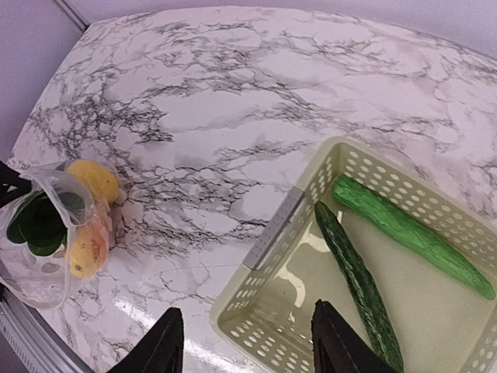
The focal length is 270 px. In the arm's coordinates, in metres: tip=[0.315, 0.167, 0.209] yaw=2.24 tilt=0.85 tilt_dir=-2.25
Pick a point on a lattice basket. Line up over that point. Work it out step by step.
Lattice basket: at (444, 322)
Spot straight below the gripper: (289, 294)
Error right in the image ≈ 0.181 m
Error up in the image ≈ -0.056 m
Image right, in the arm's axes = (cos(yaw), sin(yaw)) = (cos(2.24), sin(2.24)) = (-0.620, 0.784)
Image up, in the arm's axes = (-sin(yaw), cos(yaw)) = (-0.784, -0.620)
Move = error right * image right + error up * image up = 0.181 * (-0.620, 0.784) + (-0.056) * (-0.784, -0.620) = (-0.068, 0.177) m
New position = tip + move = (0.315, 0.167) + (-0.068, 0.177) = (0.247, 0.344) m
Distance to move = sqrt((-0.068)^2 + 0.177^2) = 0.190 m
Lined up before moving (within 0.02 m)? 0.190 >= 0.02, so no
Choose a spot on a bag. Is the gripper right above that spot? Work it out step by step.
Bag: at (42, 271)
Spot straight below the gripper: (289, 294)
Error right in the image ≈ -0.276 m
Error up in the image ≈ 0.010 m
Image right, in the arm's axes = (cos(yaw), sin(yaw)) = (cos(2.24), sin(2.24)) = (-0.620, 0.784)
Image up, in the arm's axes = (-sin(yaw), cos(yaw)) = (-0.784, -0.620)
Move = error right * image right + error up * image up = -0.276 * (-0.620, 0.784) + 0.010 * (-0.784, -0.620) = (0.163, -0.223) m
New position = tip + move = (0.315, 0.167) + (0.163, -0.223) = (0.478, -0.056) m
Distance to move = sqrt(0.163^2 + (-0.223)^2) = 0.276 m
Lined up (within 0.02 m)? 0.276 >= 0.02, so no
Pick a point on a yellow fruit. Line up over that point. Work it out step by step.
Yellow fruit: at (102, 183)
Spot straight below the gripper: (289, 294)
Error right in the image ≈ -0.238 m
Error up in the image ≈ 0.141 m
Image right, in the arm's axes = (cos(yaw), sin(yaw)) = (cos(2.24), sin(2.24)) = (-0.620, 0.784)
Image up, in the arm's axes = (-sin(yaw), cos(yaw)) = (-0.784, -0.620)
Move = error right * image right + error up * image up = -0.238 * (-0.620, 0.784) + 0.141 * (-0.784, -0.620) = (0.037, -0.274) m
New position = tip + move = (0.315, 0.167) + (0.037, -0.274) = (0.352, -0.107) m
Distance to move = sqrt(0.037^2 + (-0.274)^2) = 0.276 m
Lined up before moving (within 0.02 m)? 0.276 >= 0.02, so no
